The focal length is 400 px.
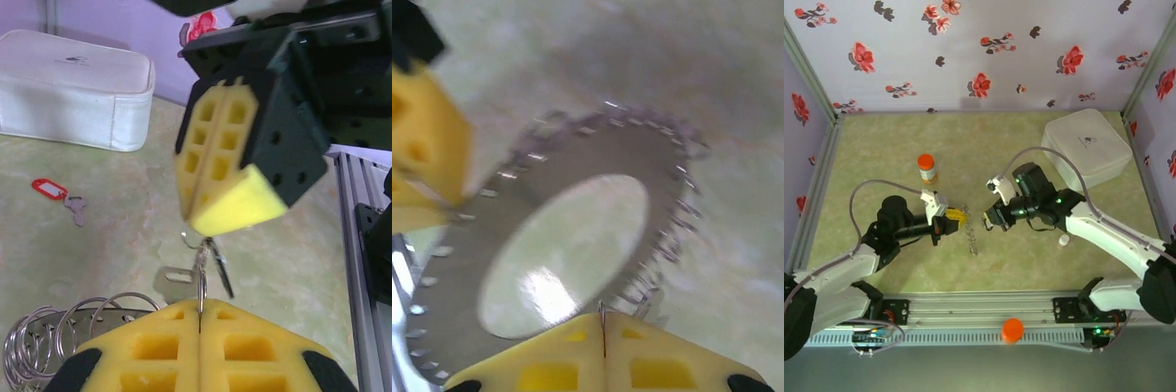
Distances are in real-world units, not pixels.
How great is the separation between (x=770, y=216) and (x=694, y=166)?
0.057 meters

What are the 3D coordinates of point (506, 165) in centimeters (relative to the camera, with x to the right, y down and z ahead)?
(-2.4, -0.9, 11.7)

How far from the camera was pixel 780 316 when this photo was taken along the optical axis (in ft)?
0.733

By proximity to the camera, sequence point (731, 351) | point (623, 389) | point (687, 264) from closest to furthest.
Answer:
point (623, 389) < point (731, 351) < point (687, 264)

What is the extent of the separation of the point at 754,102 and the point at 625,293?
152 mm

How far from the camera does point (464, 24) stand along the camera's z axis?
0.413 metres

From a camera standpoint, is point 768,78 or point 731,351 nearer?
point 731,351

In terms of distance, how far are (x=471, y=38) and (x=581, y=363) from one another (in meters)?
0.399

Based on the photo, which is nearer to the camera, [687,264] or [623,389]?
[623,389]

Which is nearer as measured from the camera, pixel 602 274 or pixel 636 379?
pixel 636 379

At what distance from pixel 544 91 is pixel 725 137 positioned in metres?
0.159

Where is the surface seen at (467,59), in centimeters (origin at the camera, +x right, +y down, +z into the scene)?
(-12.0, -13.7, 39.5)

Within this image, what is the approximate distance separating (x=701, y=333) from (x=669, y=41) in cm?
21.0

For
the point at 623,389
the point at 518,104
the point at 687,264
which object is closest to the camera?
the point at 623,389

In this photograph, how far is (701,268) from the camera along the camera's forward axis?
248 millimetres

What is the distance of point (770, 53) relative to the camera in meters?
0.266

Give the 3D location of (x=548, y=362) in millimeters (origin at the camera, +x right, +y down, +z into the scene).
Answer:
(-7, 30, 73)

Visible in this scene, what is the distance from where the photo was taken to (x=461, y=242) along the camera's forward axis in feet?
0.395

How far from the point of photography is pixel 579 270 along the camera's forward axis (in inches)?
11.12

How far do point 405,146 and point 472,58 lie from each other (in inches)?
12.66

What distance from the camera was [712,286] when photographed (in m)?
0.243

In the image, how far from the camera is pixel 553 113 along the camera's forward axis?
1.083 feet

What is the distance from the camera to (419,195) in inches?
4.06
